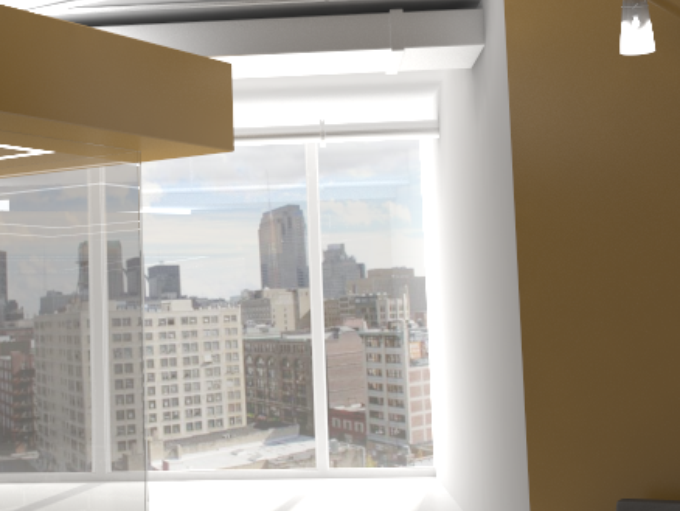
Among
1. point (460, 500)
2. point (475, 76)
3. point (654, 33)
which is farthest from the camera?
point (460, 500)

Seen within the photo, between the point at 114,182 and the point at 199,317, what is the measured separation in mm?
7817

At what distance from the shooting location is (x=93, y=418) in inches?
388

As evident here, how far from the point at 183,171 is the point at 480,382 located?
6798 millimetres

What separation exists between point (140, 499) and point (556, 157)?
392 cm

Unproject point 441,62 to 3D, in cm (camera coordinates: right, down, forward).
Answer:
(86, -164, 1183)

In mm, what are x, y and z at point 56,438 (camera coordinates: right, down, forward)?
(-1965, 1277, 9481)

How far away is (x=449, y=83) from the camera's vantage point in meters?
14.1

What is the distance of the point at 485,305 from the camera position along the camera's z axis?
1185 cm

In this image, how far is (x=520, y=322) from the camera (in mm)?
9856

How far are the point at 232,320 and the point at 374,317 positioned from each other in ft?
6.02

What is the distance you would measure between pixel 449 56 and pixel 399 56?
0.47 m

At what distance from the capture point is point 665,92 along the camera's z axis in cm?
941

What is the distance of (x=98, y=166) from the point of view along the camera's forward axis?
32.9ft

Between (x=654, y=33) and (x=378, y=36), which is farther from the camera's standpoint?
(x=378, y=36)

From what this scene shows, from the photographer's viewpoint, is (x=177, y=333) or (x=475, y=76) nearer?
(x=475, y=76)

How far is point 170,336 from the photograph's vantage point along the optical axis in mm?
17864

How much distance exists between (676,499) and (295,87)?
23.2 feet

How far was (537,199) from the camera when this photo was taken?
982 cm

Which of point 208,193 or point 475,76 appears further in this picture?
point 208,193

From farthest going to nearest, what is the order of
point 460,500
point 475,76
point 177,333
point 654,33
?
point 177,333
point 460,500
point 475,76
point 654,33

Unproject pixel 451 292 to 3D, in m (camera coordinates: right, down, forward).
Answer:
(1.15, 0.39, 14.81)

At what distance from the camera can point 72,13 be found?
10.8 meters
